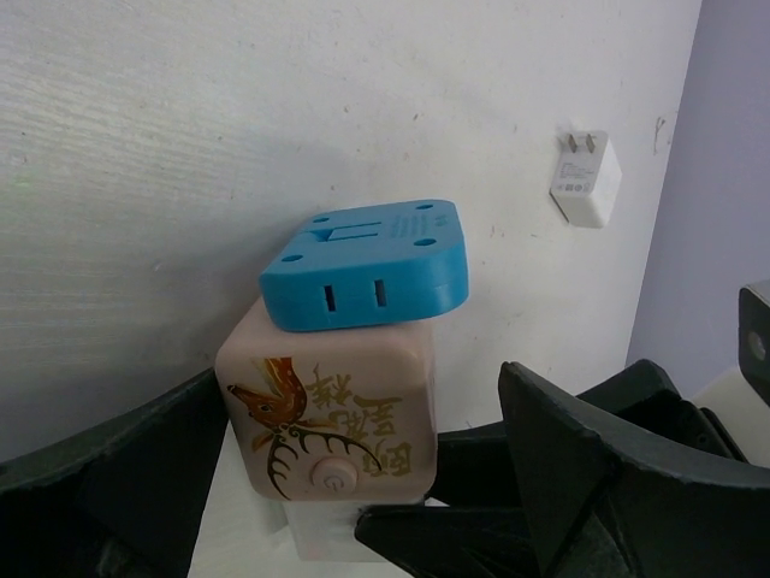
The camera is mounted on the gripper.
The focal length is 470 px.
- If the beige socket cube at [330, 408] were pushed sideways until it fit snugly against the plug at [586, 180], which way would it travel in the photo, left or right?
- Right
- If they were exactly equal in size, which would fill less of the frame: the plug or the blue adapter?
- The plug
- If the beige socket cube at [330, 408] were nudged slightly to the right from the camera's view, would the beige socket cube at [330, 408] and the plug end up closer together or further apart?
- Closer together
- Sliding a ruler held flat across the picture from its bottom edge upward, which of the beige socket cube at [330, 408] or the blue adapter does the ruler reach first?
- The beige socket cube
- If fog creeps into the image from the bottom edge, which of the plug or the beige socket cube at [330, 408] is swallowed first?
- The beige socket cube
- If a ripple spread out evenly in all directions from the camera, which object would it pass second, the beige socket cube at [330, 408] or the plug?
- The plug
